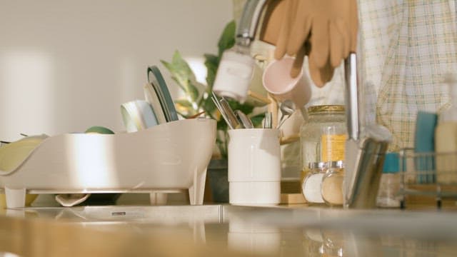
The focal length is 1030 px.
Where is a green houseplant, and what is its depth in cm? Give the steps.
Location: (203, 92)
Edge pixels: (203, 55), (222, 158)
Size in pixels = √((222 - 203)² + (158 - 55)²) = 105 px
Real size ≈ 26.8 cm
Distance = focal length × real size / size in pixels = 1030 × 26.8 / 105 = 262.9 cm
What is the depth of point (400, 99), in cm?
206.7
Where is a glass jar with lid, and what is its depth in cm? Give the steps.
Location: (323, 135)
Edge pixels: (303, 176), (333, 105)
Size in pixels = √((333 - 303)² + (176 - 105)²) = 77 px
Real size ≈ 15.6 cm
Distance = focal length × real size / size in pixels = 1030 × 15.6 / 77 = 208.7 cm
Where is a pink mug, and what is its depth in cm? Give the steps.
Location: (286, 82)
Edge pixels: (267, 66), (308, 101)
Size in pixels = √((308 - 267)² + (101 - 66)²) = 54 px
Real size ≈ 10.2 cm
Distance = focal length × real size / size in pixels = 1030 × 10.2 / 54 = 194.6 cm
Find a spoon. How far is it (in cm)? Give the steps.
Location: (285, 111)
Edge pixels: (278, 128), (290, 100)
Size in pixels = √((290 - 278)² + (128 - 100)²) = 30 px
Real size ≈ 6.3 cm
Distance = focal length × real size / size in pixels = 1030 × 6.3 / 30 = 216.3 cm
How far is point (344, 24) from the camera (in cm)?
162.0
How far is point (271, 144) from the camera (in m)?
2.10
